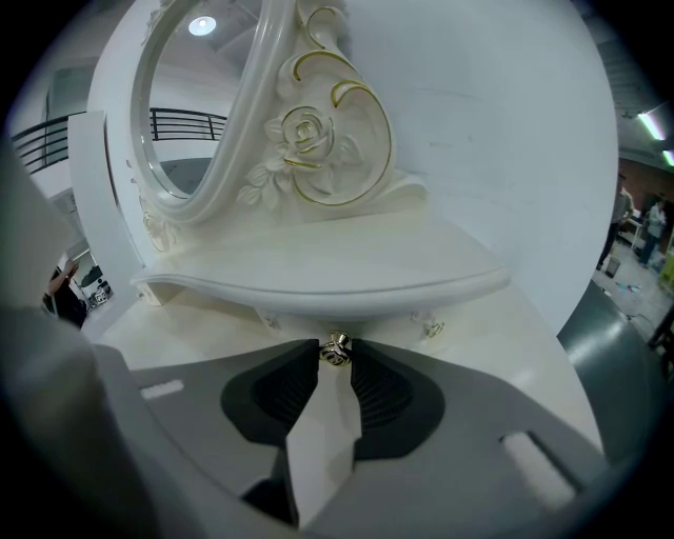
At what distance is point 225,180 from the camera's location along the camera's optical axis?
0.599 feet

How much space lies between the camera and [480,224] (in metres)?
0.17

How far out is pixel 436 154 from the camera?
0.462ft

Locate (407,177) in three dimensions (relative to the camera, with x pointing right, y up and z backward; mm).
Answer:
(75, 96, -150)

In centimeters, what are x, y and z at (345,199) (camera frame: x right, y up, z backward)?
(1.0, 7.6, -17.3)

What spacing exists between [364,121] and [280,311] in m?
0.19

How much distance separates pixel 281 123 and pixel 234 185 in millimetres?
109

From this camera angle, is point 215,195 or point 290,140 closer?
point 290,140

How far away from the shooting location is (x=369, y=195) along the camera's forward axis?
0.542 feet

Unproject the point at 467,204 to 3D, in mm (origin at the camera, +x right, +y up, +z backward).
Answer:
(163, 78, -161)

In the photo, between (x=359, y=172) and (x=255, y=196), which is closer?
(x=359, y=172)

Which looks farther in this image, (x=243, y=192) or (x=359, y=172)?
(x=243, y=192)

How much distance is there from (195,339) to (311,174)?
0.28 m

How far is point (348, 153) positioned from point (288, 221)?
0.11m

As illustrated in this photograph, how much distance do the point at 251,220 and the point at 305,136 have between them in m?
0.14

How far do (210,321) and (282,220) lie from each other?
198 mm

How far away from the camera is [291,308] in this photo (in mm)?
94

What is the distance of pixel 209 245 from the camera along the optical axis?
10.36 inches

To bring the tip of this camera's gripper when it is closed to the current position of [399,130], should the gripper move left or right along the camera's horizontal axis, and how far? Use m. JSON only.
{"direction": "right", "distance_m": 0.073}

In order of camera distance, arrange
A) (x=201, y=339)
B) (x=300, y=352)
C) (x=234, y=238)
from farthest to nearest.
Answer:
1. (x=234, y=238)
2. (x=201, y=339)
3. (x=300, y=352)

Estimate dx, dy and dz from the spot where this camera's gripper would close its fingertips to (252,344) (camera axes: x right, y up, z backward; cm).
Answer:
(-9.3, -3.9, -5.6)

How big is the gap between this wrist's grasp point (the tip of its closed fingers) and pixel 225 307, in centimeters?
22.0

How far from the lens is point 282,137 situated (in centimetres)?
14.7

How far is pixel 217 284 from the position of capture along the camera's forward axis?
0.11 meters

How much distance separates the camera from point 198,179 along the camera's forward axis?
229 mm

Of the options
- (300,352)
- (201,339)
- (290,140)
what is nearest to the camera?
(300,352)

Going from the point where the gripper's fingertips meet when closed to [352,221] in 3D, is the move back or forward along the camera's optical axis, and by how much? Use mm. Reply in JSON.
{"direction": "forward", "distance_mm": 64}
